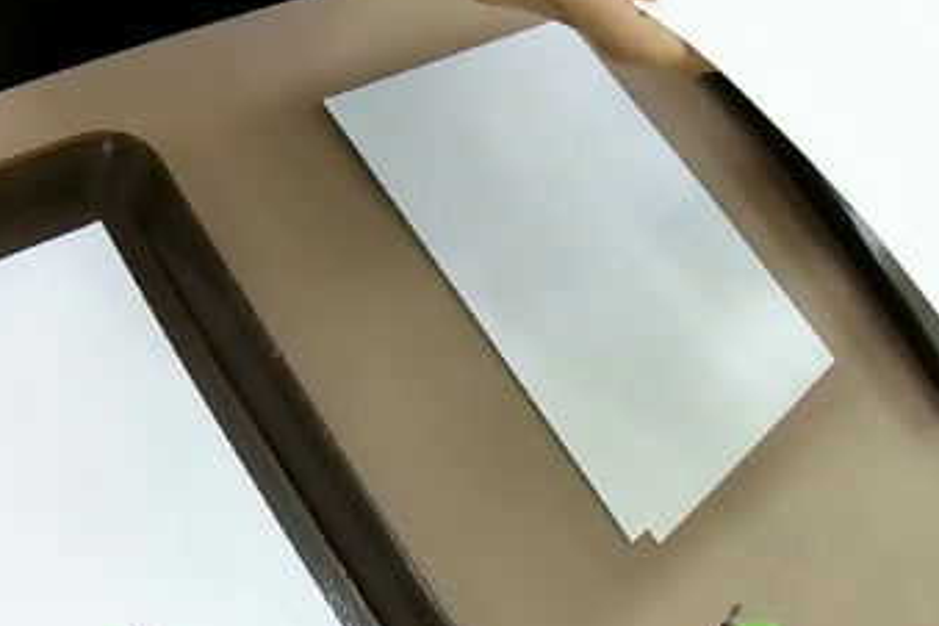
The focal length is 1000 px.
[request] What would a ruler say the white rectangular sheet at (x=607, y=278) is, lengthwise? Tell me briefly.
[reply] 11.8 in end to end.
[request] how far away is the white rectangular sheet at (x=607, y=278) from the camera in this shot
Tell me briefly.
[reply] 22.7 in or so.
